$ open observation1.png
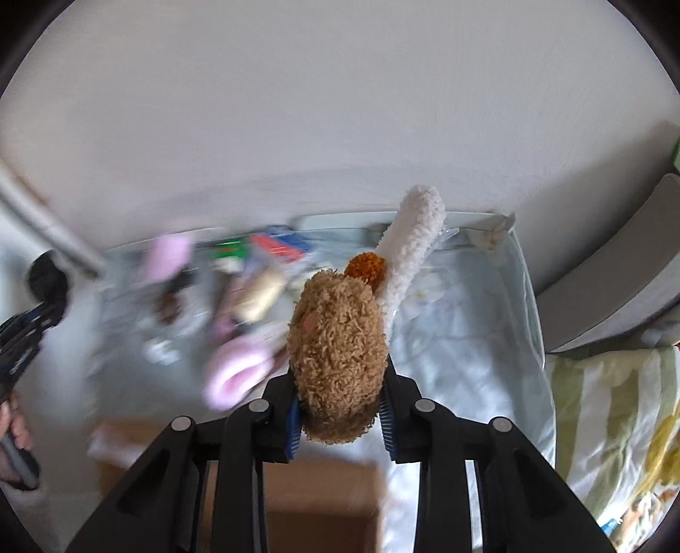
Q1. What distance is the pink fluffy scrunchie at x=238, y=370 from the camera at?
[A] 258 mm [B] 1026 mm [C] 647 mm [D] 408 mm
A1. A

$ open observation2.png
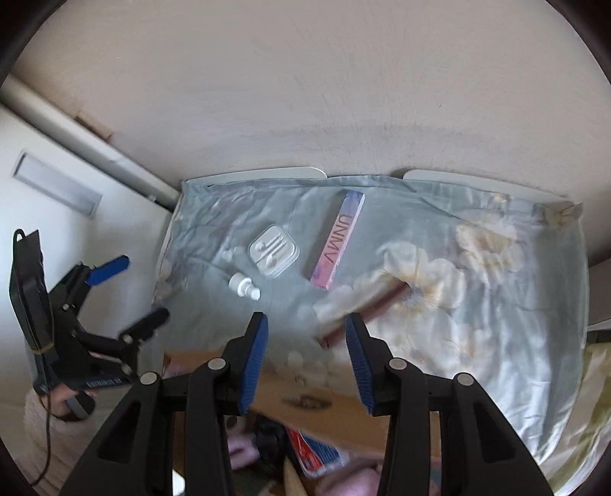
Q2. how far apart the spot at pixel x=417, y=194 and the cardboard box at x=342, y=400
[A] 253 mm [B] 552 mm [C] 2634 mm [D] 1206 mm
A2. A

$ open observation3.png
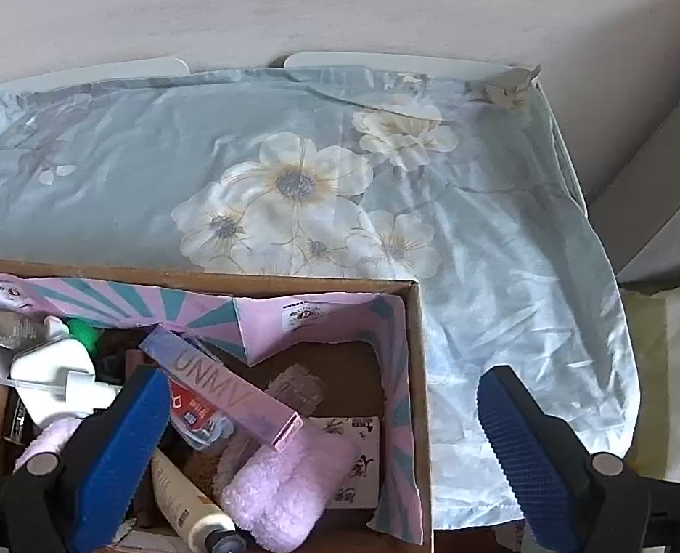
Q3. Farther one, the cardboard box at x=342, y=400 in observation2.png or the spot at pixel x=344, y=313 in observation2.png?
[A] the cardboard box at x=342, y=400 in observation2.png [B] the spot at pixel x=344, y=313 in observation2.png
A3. B

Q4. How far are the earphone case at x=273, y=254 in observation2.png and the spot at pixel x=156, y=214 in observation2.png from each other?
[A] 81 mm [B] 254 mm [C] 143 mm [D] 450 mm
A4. B

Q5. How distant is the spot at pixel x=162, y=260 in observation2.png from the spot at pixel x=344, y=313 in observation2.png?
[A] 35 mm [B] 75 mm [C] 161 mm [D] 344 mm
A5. D

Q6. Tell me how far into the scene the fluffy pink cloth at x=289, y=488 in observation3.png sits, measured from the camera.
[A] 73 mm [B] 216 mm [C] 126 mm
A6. B

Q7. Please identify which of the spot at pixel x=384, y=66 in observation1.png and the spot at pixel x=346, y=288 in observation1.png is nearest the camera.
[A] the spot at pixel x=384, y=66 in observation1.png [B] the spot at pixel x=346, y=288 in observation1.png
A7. B

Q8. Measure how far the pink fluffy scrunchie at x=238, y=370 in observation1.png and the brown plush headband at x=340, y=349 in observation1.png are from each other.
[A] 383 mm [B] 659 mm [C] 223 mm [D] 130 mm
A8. C

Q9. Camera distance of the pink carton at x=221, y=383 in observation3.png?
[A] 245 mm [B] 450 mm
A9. A

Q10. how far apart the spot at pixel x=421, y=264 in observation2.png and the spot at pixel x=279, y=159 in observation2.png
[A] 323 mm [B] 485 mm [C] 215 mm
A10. C

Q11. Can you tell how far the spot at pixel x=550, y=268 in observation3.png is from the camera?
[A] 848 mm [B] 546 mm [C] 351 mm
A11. C

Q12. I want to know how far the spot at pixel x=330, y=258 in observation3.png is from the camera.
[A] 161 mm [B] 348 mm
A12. B

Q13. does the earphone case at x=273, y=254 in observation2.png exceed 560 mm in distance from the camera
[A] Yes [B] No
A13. B

